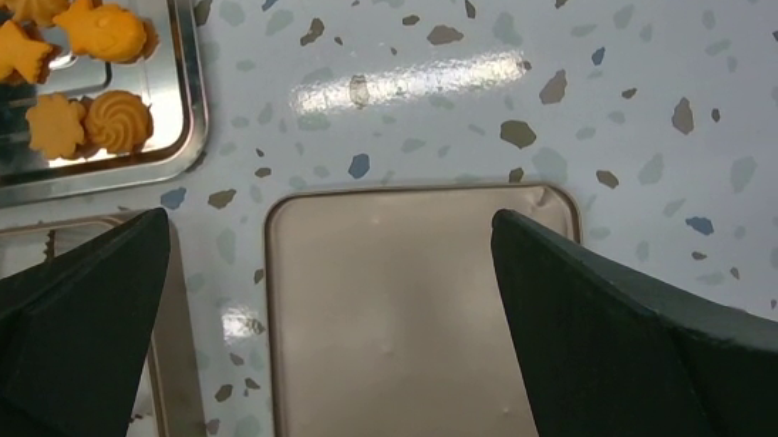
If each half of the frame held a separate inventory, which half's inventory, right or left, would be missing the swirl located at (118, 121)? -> right
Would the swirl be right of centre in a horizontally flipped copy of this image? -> yes
